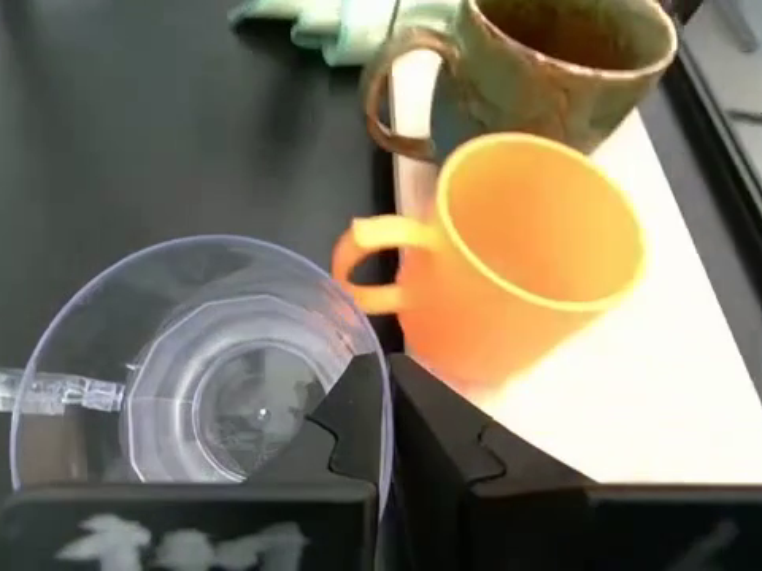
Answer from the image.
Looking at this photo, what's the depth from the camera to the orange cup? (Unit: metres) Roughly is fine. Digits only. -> 0.26
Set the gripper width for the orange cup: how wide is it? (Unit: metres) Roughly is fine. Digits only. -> 0.11
